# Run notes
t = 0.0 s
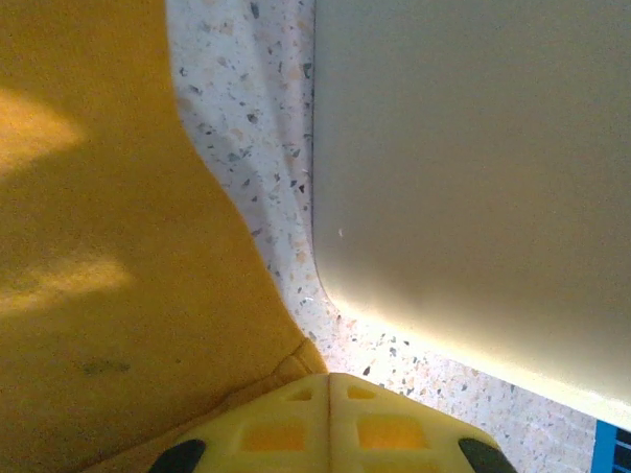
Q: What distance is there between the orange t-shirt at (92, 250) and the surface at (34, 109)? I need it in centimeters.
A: The distance is about 2.5 cm.
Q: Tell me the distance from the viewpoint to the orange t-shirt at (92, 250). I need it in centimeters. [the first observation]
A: The orange t-shirt at (92, 250) sits about 7.4 cm away.
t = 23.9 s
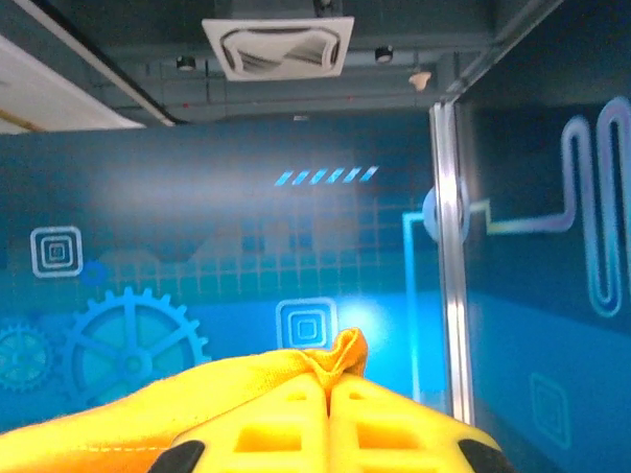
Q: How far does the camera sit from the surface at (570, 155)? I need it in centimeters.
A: 42.4 cm.
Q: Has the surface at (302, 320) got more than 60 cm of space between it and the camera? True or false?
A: true
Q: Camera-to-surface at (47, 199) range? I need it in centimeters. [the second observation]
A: Somewhere near 75.6 cm.
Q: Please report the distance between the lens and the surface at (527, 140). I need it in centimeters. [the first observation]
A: 6.3 cm from the camera.
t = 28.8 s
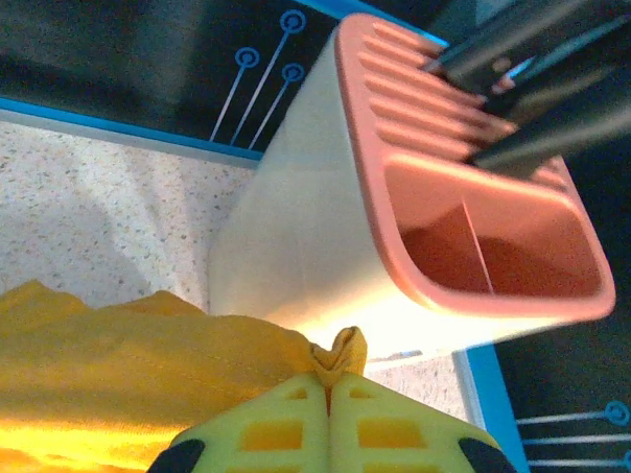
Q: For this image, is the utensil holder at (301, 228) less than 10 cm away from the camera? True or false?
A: false
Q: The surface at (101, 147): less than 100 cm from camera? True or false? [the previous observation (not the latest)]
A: true
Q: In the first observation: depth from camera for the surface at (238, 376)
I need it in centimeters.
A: 9.1 cm from the camera.
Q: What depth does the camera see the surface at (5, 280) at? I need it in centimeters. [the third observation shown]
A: The surface at (5, 280) sits about 24.2 cm away.
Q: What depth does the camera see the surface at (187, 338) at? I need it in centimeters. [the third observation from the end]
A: About 8.4 cm.
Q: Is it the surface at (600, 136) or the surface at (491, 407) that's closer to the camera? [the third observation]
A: The surface at (600, 136) is closer to the camera.
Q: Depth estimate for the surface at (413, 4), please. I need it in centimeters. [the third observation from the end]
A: Roughly 7.6 cm.
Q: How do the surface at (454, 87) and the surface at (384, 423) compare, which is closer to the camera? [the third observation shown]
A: It looks like the surface at (384, 423) is nearer.
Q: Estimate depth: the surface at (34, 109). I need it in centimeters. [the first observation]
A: Looks like 6.7 cm.
